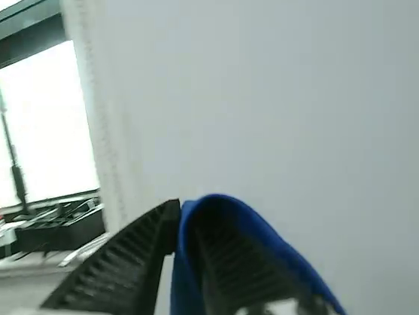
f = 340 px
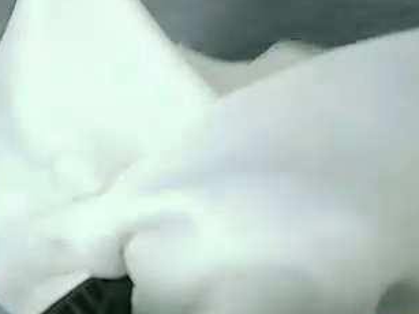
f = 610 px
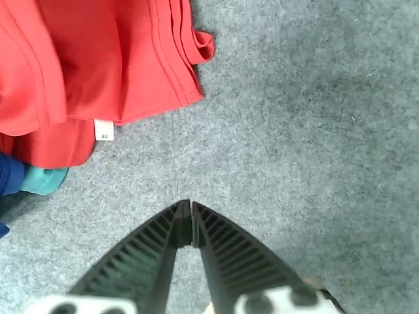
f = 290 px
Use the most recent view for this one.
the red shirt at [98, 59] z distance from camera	7.8 inches
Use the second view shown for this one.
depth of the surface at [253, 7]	13.3 inches
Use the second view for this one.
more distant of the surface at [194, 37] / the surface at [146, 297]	The surface at [194, 37]
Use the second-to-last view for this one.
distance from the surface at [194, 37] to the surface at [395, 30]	4.2 inches
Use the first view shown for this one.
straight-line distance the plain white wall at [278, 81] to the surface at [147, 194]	13.0 inches
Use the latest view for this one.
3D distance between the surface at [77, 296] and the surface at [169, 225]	1.6 inches
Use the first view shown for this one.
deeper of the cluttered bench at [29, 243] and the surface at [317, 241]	The cluttered bench at [29, 243]
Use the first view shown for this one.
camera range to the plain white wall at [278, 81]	21.5 inches
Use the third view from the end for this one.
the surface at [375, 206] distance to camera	20.2 inches
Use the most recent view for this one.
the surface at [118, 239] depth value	10.1 inches
